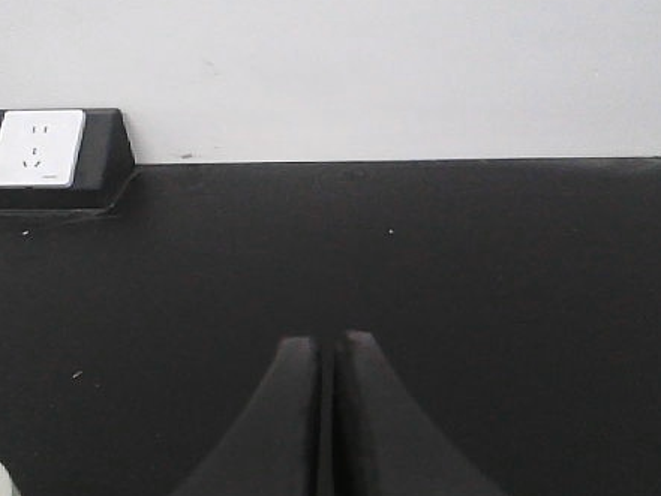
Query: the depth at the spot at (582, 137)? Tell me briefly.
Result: Estimated at 28.4 inches.
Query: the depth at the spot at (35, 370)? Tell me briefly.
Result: Estimated at 21.7 inches.
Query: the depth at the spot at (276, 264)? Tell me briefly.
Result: Estimated at 24.9 inches.
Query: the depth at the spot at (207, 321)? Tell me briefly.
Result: Estimated at 22.9 inches.
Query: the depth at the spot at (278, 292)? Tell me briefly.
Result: Estimated at 23.6 inches.
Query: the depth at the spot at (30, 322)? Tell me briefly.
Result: Estimated at 23.5 inches.
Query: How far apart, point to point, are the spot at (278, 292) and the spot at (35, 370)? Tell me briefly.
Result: Best guess: 7.4 inches.
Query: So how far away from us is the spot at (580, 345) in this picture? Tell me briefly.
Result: 20.7 inches or so.
